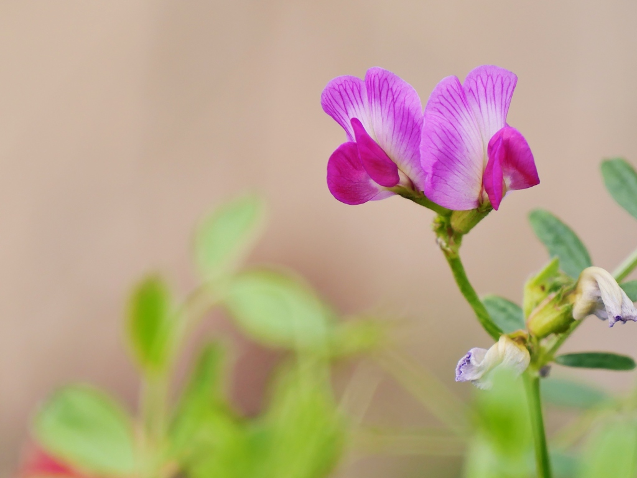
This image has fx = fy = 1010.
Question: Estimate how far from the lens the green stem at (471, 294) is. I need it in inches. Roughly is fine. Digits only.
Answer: 4

